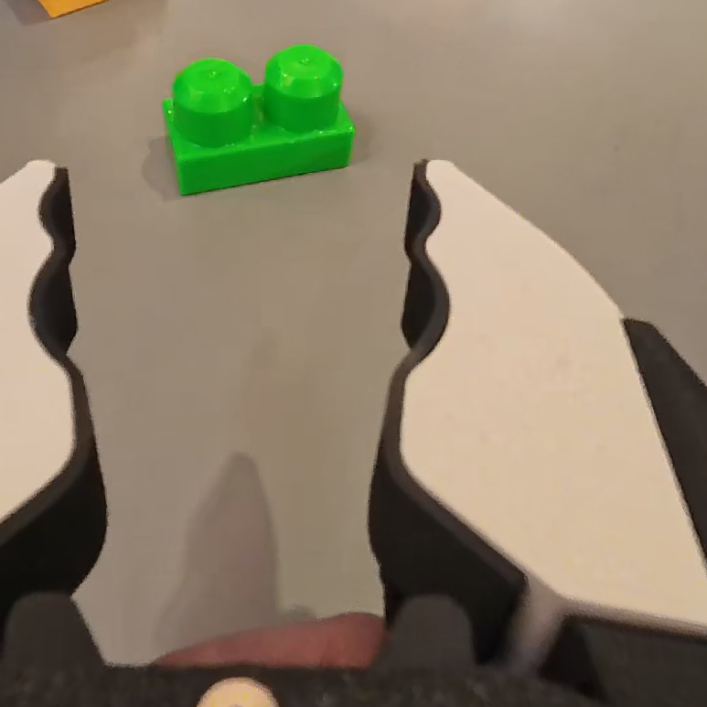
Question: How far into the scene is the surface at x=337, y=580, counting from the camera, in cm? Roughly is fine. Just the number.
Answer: 20

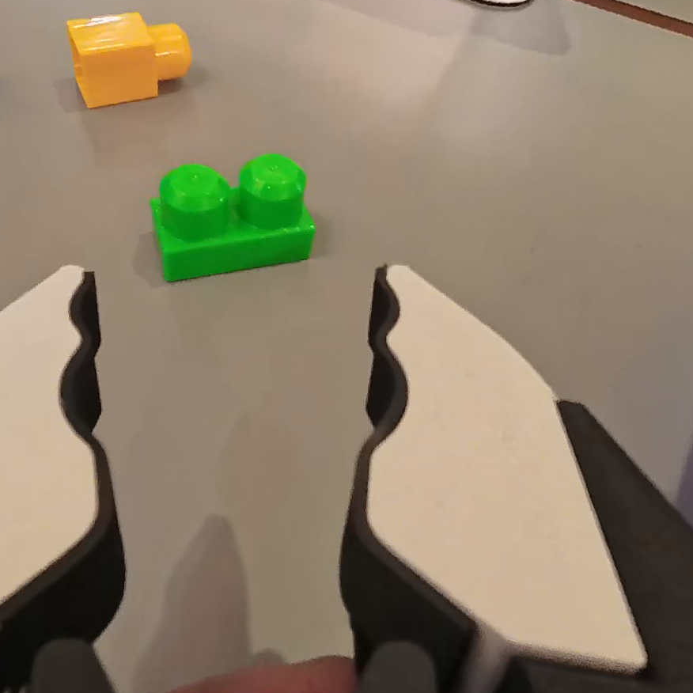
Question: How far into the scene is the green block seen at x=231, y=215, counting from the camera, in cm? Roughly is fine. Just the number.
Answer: 26

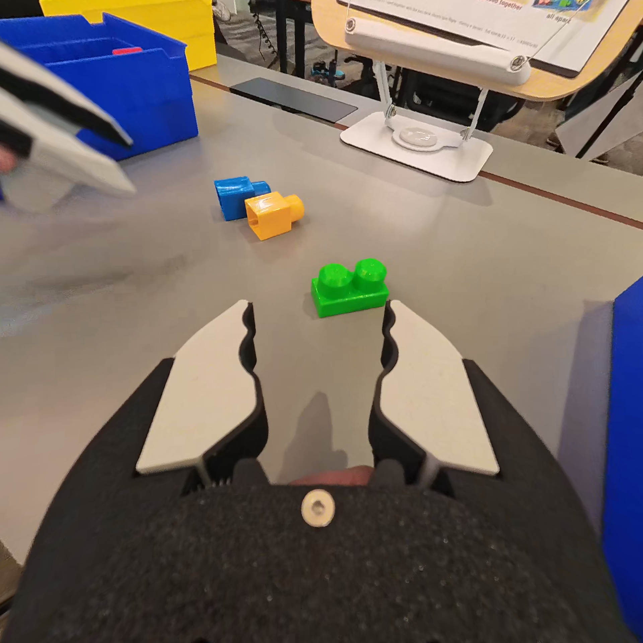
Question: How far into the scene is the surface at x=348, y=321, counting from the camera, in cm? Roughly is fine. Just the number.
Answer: 24

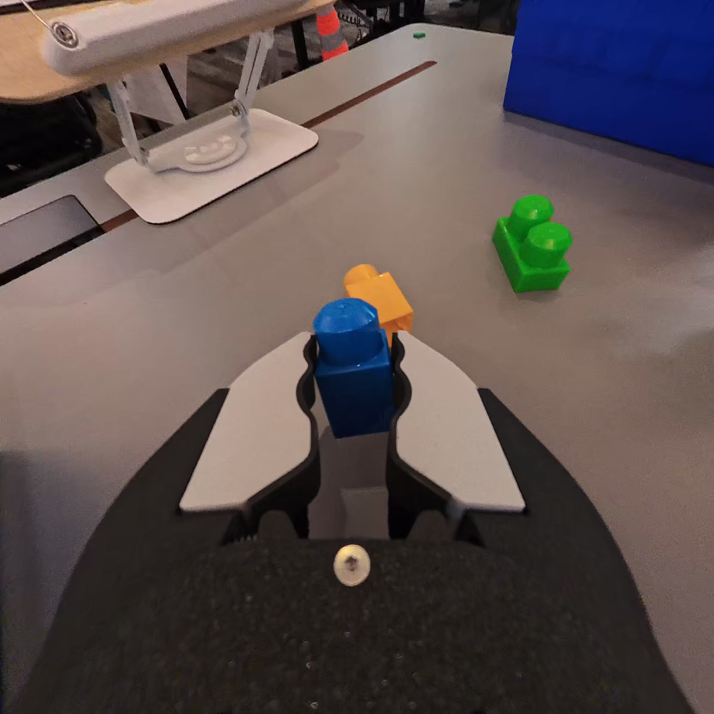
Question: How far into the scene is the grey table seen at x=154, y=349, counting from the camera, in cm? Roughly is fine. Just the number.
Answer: 22

